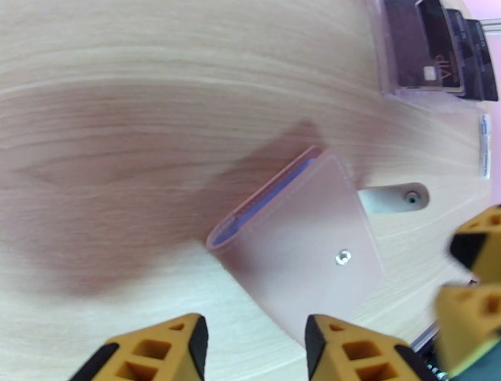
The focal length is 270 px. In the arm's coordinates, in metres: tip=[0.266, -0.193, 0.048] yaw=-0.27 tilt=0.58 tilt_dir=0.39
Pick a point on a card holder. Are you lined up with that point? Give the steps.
Card holder: at (296, 245)
Spot straight below the gripper: (217, 282)
Error right in the picture ≈ 0.030 m
Error up in the picture ≈ 0.022 m
Picture right, in the arm's axes = (cos(yaw), sin(yaw)) = (cos(-0.27), sin(-0.27)) = (0.964, -0.267)
Picture up, in the arm's axes = (-sin(yaw), cos(yaw)) = (0.267, 0.964)
Move = error right × picture right + error up × picture up = 0.030 × (0.964, -0.267) + 0.022 × (0.267, 0.964) = (0.035, 0.013) m
New position = tip + move = (0.266, -0.193) + (0.035, 0.013) = (0.301, -0.180) m
Distance to move = √(0.035² + 0.013²) = 0.037 m
Lined up (within 0.02 m)? 0.037 ≥ 0.02, so no
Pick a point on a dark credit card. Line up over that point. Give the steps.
Dark credit card: at (441, 40)
Spot straight below the gripper: (217, 282)
Error right in the picture ≈ 0.149 m
Error up in the picture ≈ 0.158 m
Picture right, in the arm's axes = (cos(yaw), sin(yaw)) = (cos(-0.27), sin(-0.27)) = (0.964, -0.267)
Picture up, in the arm's axes = (-sin(yaw), cos(yaw)) = (0.267, 0.964)
Move = error right × picture right + error up × picture up = 0.149 × (0.964, -0.267) + 0.158 × (0.267, 0.964) = (0.186, 0.113) m
New position = tip + move = (0.266, -0.193) + (0.186, 0.113) = (0.452, -0.080) m
Distance to move = √(0.186² + 0.113²) = 0.218 m
Lined up to begin with (within 0.02 m)? 0.218 ≥ 0.02, so no
